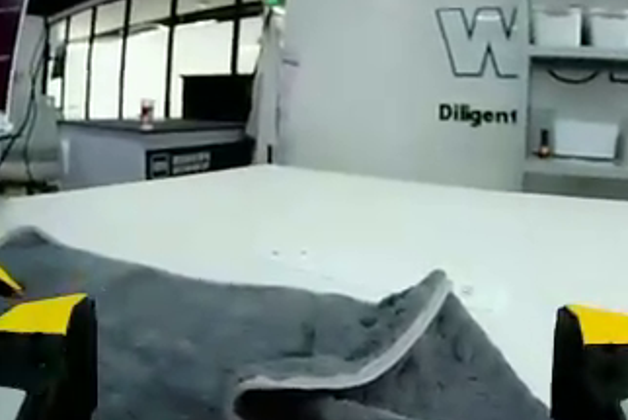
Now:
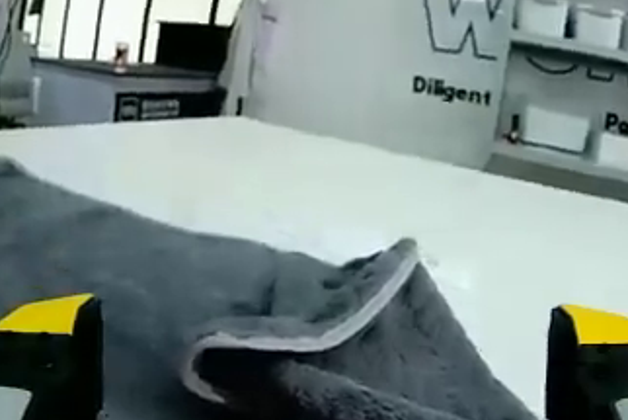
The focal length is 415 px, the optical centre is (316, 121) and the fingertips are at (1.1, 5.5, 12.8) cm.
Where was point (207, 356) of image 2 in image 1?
[247, 398]
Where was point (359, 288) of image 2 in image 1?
[392, 324]
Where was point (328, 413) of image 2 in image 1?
out of view
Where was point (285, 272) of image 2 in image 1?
[324, 314]
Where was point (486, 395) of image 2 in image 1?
[526, 415]
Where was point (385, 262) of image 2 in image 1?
[416, 296]
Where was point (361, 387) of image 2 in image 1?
[398, 417]
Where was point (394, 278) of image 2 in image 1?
[427, 310]
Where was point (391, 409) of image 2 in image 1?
out of view
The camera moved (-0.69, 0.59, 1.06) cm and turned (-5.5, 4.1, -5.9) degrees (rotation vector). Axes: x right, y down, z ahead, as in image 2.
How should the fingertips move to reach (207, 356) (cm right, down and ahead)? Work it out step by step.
Match in image 1: (247, 398)
Lens distortion: too large to triangulate
Depth: about 15.6 cm
Right of the camera: about -4.8 cm
Down from the camera: about 10.3 cm
Offset = (right, down, depth) - fingertips = (-4.8, 10.3, 15.6) - (1.1, 5.5, 12.8) = (-5.9, 4.8, 2.8) cm
If I closed now, would that point be between the fingertips? no
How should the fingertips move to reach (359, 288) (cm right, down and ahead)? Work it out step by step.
Match in image 1: (392, 324)
Lens distortion: too large to triangulate
Depth: about 21.6 cm
Right of the camera: about 2.4 cm
Down from the camera: about 9.2 cm
Offset = (right, down, depth) - fingertips = (2.4, 9.2, 21.6) - (1.1, 5.5, 12.8) = (1.3, 3.7, 8.8) cm
If I closed now, would that point be between the fingertips? no
